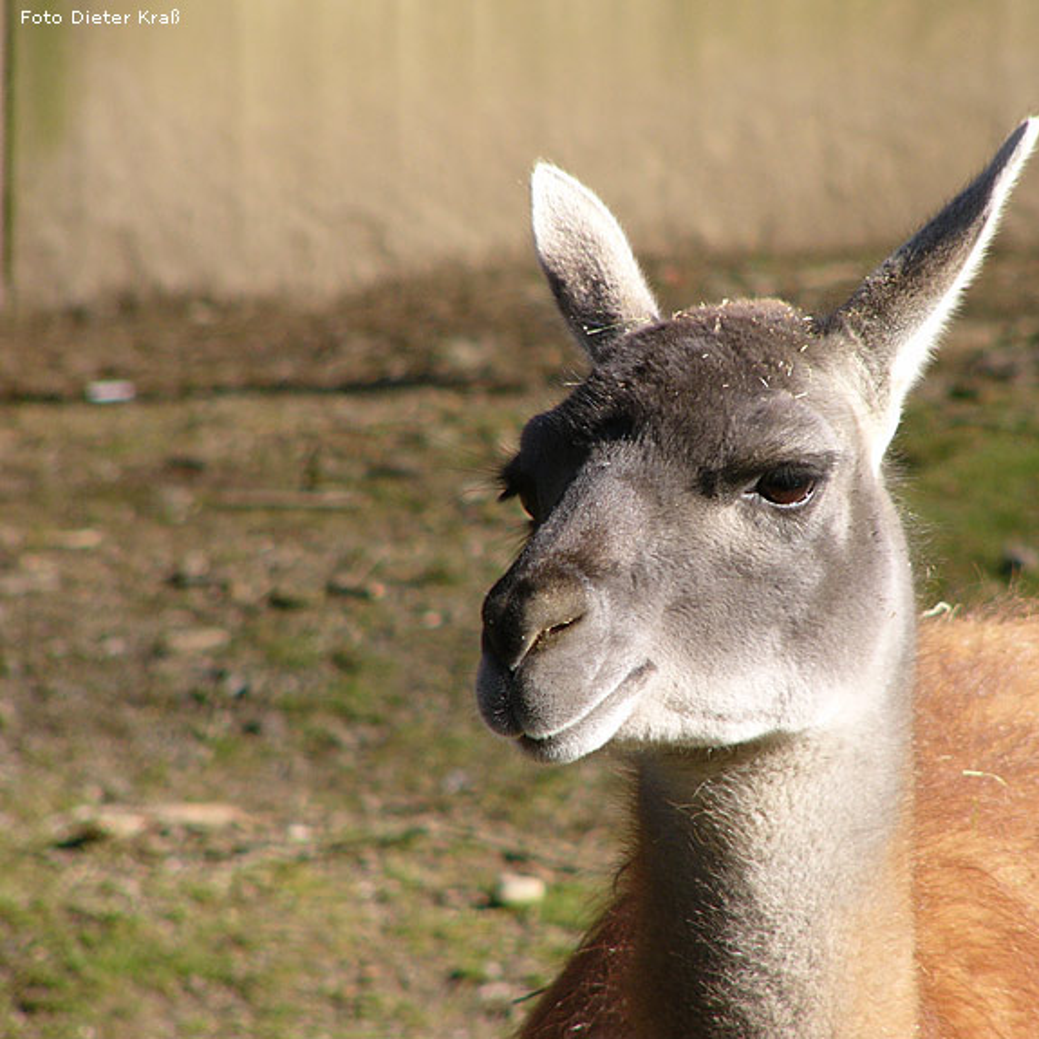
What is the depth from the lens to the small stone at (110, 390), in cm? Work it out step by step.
Edges: (84, 393), (136, 390)
Real span across the line of sight ~ 24.7 cm
Span in the image = sqrt((136 - 84)**2 + (393 - 390)**2) = 52 px
Focal length ~ 3230 px
Depth = focal length * real span / span in the image = 3230 * 24.7 / 52 = 1534.2 cm
